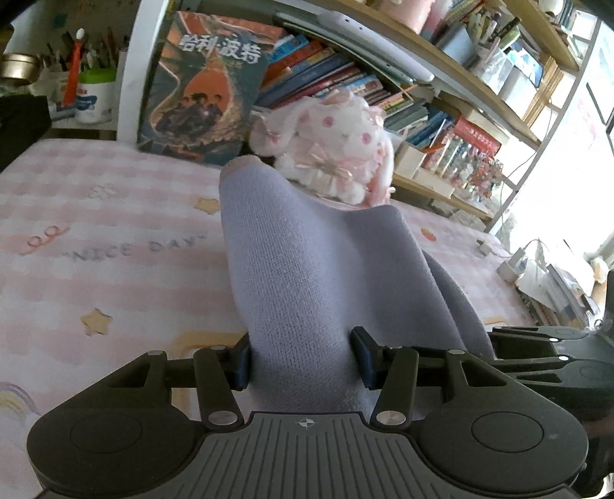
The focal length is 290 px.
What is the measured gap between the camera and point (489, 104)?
1.669 feet

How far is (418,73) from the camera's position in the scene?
39.1 cm

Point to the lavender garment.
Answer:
(307, 276)

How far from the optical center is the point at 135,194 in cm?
30.1

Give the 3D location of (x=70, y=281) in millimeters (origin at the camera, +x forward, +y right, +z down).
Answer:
(189, -210, 15)

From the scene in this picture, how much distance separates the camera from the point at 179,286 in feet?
0.785

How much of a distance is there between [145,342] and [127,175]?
0.831ft

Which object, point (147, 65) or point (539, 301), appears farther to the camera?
point (539, 301)

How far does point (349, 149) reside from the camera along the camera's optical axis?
0.412 m

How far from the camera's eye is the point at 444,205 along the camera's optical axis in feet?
2.185

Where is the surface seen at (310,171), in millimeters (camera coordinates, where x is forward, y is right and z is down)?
(435, 4, -147)

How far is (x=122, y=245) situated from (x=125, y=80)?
28.9cm

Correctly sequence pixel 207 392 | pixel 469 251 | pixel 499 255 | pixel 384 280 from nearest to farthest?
pixel 207 392, pixel 384 280, pixel 469 251, pixel 499 255

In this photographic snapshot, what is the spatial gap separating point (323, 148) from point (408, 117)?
0.931ft

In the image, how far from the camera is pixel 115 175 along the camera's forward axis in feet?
1.021

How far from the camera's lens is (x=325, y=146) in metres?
0.416

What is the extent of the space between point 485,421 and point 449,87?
77.0 cm

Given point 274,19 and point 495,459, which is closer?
point 495,459
